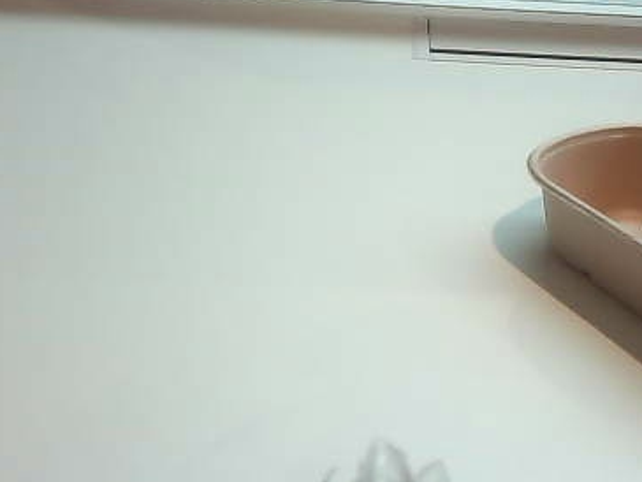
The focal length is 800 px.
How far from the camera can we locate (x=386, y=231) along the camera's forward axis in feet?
1.41

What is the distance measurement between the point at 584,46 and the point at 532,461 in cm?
49.1

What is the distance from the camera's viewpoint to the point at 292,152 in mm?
511

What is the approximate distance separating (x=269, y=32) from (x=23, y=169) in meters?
0.28

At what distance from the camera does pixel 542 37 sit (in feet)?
2.31

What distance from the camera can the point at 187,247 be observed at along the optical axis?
421 millimetres

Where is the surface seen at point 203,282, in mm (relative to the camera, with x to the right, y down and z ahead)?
(-56, 20, 395)

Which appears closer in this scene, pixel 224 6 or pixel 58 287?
pixel 58 287

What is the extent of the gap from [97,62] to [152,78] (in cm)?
5.3

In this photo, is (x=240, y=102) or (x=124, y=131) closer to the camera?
(x=124, y=131)

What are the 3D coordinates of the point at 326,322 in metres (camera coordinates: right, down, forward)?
(0.003, 0.037, 0.366)

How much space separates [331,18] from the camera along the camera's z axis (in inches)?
29.18

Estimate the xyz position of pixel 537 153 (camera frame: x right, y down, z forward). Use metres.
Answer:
(0.110, -0.044, 0.396)

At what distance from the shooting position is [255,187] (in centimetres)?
47.3

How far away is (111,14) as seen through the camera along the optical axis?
736 mm

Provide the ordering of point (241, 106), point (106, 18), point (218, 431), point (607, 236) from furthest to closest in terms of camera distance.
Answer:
point (106, 18) > point (241, 106) > point (607, 236) > point (218, 431)

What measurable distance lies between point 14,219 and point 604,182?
1.039ft

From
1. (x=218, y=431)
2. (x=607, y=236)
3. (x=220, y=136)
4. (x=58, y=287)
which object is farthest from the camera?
(x=220, y=136)

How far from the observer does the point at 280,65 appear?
638mm

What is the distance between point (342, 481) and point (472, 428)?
2.18 inches

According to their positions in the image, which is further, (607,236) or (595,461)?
(607,236)

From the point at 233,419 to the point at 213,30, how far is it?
46.7 centimetres

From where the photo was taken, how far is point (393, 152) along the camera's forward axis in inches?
20.10
